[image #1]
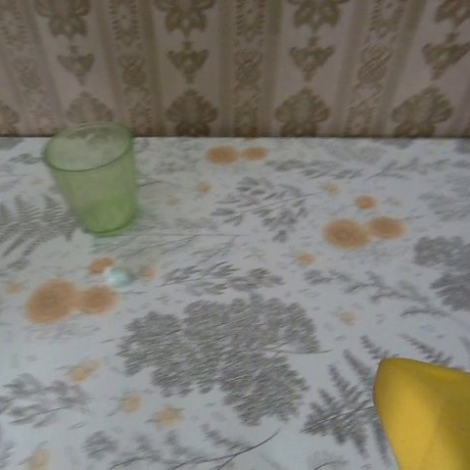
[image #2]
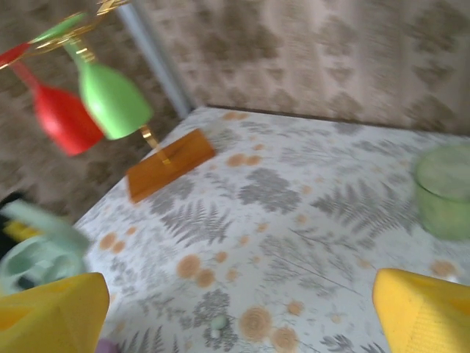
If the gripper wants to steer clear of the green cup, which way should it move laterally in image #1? right
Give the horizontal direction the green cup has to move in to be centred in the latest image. left
